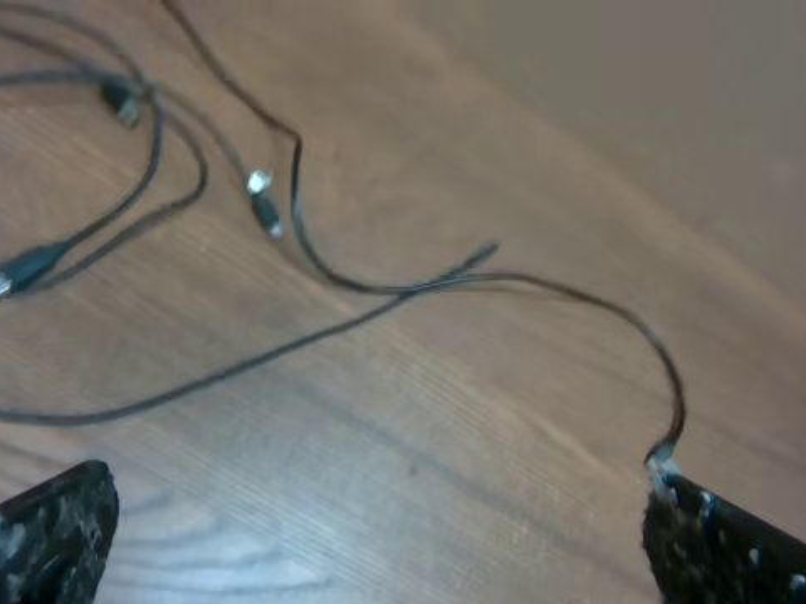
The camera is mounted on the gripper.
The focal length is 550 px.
The distance separating the small plug near (29, 265) from the fingertips is 0.268 m.
